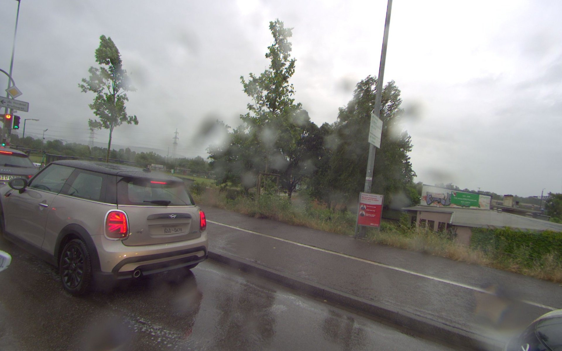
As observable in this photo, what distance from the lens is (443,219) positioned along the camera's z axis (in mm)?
34012

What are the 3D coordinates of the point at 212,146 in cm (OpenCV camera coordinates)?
(-1041, -520, 4295)

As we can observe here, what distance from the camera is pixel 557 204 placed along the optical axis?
70.2 metres

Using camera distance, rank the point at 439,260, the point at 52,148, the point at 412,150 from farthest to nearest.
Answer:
the point at 412,150 → the point at 52,148 → the point at 439,260

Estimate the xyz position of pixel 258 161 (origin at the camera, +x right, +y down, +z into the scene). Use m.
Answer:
(-3.27, -2.90, 39.02)

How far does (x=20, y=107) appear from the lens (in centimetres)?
1856

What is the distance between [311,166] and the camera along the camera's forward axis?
129 feet

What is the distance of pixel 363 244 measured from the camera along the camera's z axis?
7.45 m

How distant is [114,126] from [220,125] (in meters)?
26.5

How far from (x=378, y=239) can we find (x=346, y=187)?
26033 mm

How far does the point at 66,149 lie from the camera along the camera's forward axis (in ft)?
66.4

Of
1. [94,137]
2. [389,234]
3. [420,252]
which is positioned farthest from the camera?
[94,137]

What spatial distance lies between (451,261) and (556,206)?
89.4m

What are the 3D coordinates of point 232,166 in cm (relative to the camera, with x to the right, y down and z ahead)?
(-759, -239, 4386)

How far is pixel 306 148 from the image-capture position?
155 ft

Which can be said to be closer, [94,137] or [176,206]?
[176,206]

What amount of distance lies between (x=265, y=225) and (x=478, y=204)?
51079 millimetres

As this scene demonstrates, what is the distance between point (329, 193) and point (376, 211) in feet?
107

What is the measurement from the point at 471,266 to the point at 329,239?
126 inches

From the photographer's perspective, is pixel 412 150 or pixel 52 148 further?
pixel 412 150

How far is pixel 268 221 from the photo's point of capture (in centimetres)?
913

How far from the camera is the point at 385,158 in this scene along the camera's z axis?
3652 centimetres

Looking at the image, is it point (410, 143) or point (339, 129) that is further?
point (410, 143)
